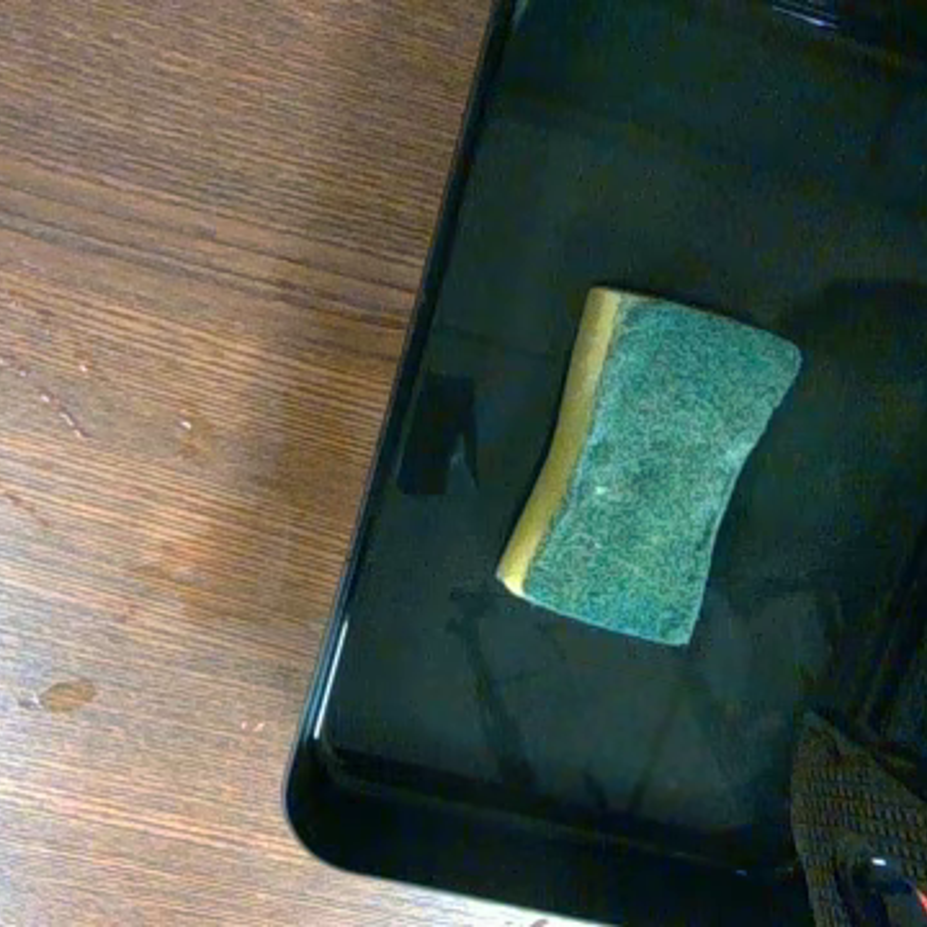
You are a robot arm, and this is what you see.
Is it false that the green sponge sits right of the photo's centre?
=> No.
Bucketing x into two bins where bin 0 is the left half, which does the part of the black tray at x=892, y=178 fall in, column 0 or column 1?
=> Column 1.
